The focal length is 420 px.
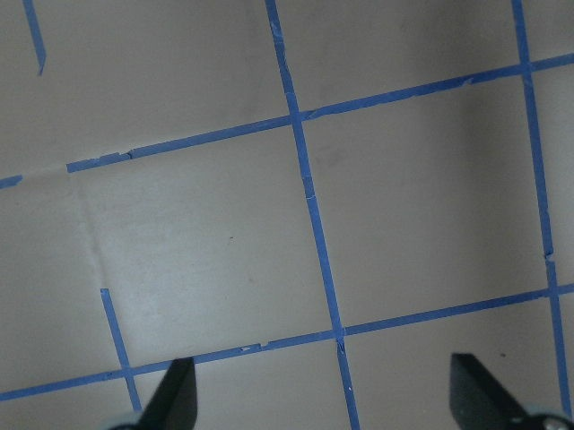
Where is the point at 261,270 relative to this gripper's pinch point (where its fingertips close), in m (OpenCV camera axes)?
(-0.042, 0.004, 0.296)

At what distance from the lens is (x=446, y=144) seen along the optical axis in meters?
0.431

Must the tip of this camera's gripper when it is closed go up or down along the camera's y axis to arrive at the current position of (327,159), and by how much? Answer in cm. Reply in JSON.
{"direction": "up", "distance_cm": 11.6}

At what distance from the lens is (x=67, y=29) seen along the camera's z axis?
1.392 feet

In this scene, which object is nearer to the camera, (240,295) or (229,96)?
(229,96)

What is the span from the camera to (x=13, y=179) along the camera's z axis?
448 mm

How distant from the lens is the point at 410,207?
0.442 m

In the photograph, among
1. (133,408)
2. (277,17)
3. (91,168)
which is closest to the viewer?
(277,17)

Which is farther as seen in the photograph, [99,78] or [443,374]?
[443,374]

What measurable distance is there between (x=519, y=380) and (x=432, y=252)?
18.0 cm

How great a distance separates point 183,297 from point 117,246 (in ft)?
0.300

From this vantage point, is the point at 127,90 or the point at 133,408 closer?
the point at 127,90

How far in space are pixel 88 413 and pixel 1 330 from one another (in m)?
0.139

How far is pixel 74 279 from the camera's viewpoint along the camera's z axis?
463mm

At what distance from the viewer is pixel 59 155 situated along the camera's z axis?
1.455 feet

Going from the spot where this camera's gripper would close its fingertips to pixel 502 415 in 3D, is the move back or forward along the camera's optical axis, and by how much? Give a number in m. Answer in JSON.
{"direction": "back", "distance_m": 0.051}

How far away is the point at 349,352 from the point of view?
0.467 metres

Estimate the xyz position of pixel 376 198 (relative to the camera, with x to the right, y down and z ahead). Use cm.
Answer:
(9.2, -1.8, 44.1)

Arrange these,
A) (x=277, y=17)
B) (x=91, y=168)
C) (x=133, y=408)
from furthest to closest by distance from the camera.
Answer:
(x=133, y=408)
(x=91, y=168)
(x=277, y=17)

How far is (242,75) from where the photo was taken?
427mm

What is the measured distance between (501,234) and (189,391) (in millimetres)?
402

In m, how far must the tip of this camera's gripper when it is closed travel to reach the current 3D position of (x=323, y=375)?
0.337

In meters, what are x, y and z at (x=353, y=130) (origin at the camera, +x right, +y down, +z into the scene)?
(0.067, -0.088, 0.432)

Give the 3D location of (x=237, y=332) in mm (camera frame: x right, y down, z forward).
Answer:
(-58, 132, 468)

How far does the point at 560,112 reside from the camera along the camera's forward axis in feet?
1.388

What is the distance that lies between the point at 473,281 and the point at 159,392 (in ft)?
1.336

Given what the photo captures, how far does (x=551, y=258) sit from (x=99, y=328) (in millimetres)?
503
